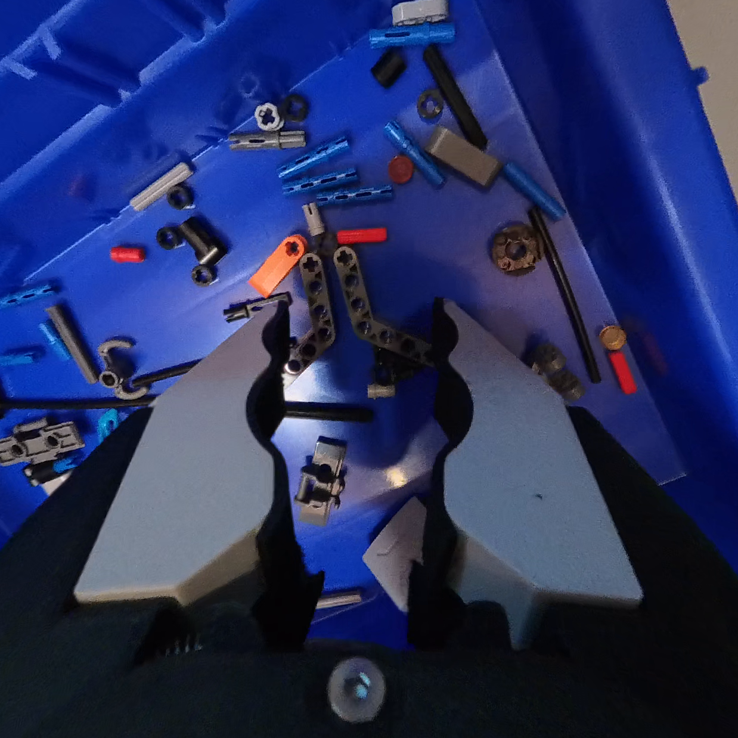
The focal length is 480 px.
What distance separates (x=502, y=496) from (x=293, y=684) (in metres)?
0.04

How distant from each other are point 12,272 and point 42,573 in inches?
5.26

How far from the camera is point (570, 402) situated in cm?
17.2

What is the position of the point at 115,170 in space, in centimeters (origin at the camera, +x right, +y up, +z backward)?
(-7.0, 5.5, -13.0)

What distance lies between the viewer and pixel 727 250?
106mm

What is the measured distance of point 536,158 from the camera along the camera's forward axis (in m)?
0.15

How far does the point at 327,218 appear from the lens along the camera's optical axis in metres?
0.16

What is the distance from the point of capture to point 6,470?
20.0 centimetres

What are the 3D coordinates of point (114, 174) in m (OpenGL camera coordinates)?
(-0.072, 0.055, -0.132)

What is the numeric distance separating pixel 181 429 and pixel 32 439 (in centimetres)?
13.8

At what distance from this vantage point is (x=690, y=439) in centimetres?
15.6

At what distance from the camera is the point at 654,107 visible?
9.8cm

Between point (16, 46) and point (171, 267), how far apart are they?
92mm

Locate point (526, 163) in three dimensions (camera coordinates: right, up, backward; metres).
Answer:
(0.048, 0.064, -0.146)

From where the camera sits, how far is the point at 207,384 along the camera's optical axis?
98 millimetres

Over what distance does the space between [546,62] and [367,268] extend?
75 millimetres

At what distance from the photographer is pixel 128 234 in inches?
6.35

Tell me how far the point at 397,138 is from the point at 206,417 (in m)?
0.10
